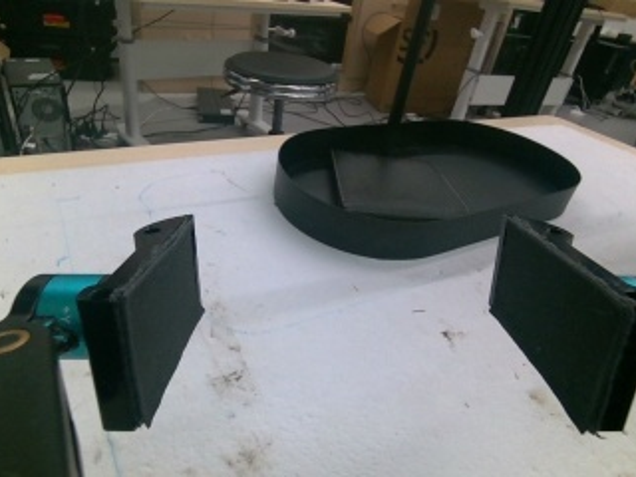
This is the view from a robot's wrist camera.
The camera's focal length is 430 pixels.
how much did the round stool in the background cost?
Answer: i can't tell its price from the photo.
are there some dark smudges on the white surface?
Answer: yes, there are a few dark smudges on it.
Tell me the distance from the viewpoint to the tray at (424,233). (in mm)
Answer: 284 mm
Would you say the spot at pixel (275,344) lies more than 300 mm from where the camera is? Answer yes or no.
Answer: No
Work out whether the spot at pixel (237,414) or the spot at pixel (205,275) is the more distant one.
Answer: The spot at pixel (205,275)
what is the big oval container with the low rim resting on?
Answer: it's resting on the white tabletop.
